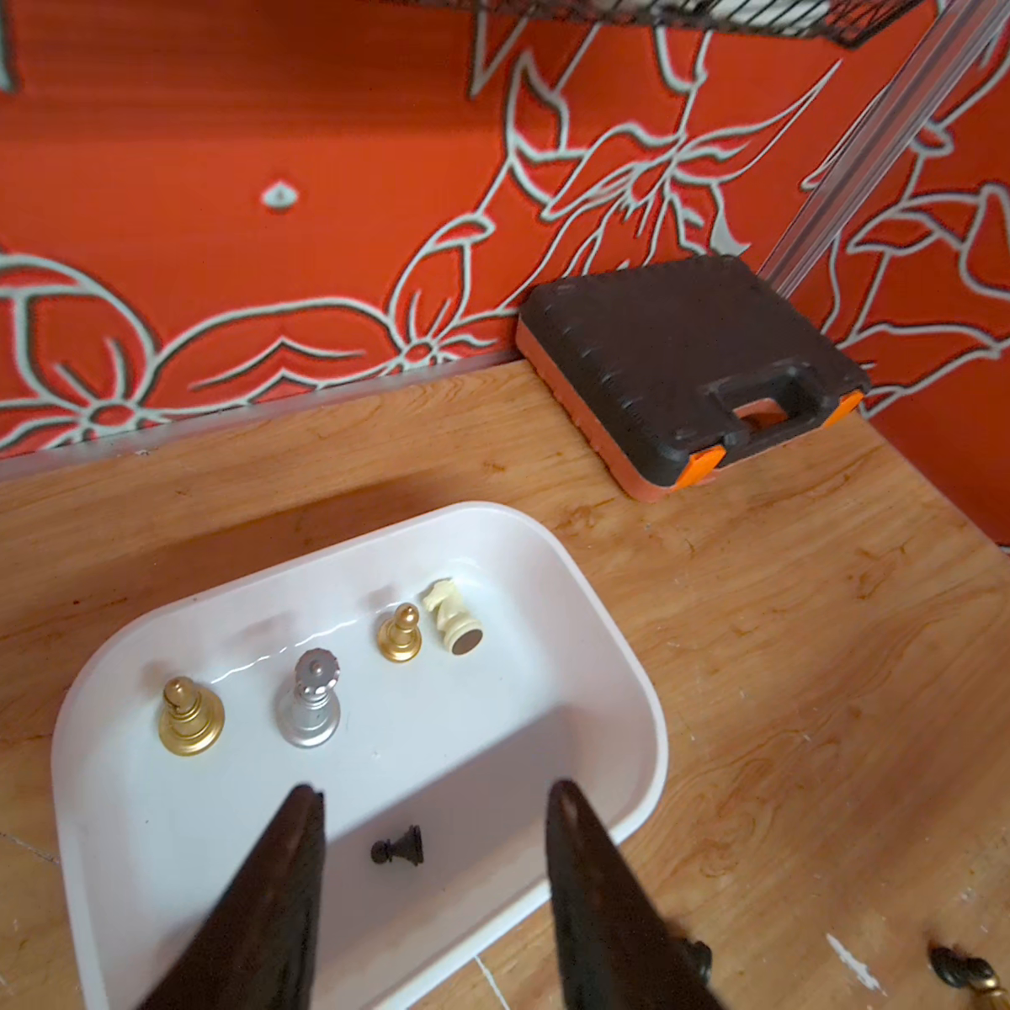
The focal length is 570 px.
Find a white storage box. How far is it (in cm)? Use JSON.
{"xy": [531, 727], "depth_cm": 31.3}
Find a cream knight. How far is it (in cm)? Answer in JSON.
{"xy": [452, 616], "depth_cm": 32.3}
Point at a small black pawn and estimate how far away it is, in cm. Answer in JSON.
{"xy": [396, 848], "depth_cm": 26.3}
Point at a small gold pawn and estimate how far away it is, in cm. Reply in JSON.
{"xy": [400, 634], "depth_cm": 30.7}
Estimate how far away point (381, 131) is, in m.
0.329
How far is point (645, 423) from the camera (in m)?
0.399
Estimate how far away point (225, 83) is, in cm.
27.3
